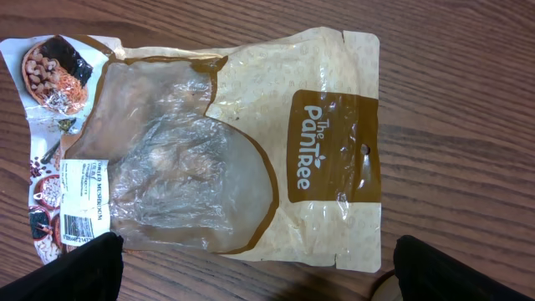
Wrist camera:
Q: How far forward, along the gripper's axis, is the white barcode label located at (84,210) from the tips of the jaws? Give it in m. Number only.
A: 0.051
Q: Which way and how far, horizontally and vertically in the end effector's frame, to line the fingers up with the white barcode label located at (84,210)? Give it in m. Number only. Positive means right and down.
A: -0.102, 0.023
